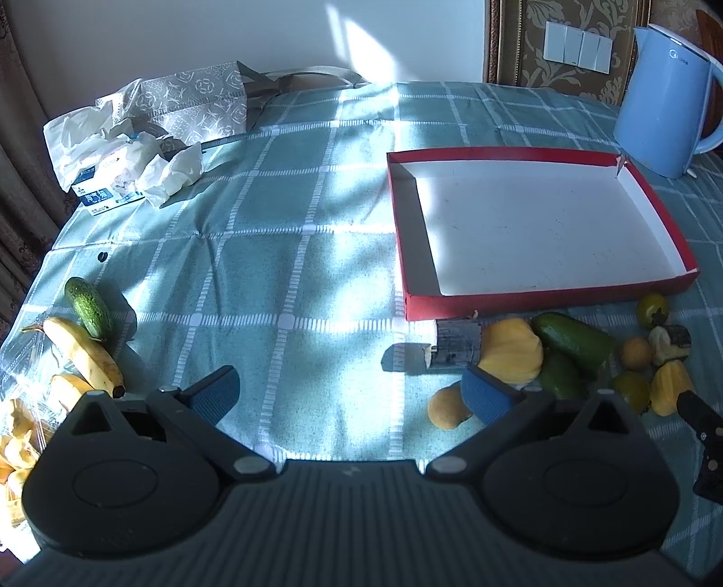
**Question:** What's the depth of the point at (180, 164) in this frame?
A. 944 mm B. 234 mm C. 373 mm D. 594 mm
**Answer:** C.

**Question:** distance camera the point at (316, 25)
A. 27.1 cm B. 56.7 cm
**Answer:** B.

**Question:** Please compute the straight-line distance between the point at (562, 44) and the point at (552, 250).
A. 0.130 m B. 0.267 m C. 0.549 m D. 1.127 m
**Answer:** C.

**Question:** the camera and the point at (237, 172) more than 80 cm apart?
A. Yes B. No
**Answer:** B.

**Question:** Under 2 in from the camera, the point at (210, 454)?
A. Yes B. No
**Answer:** B.

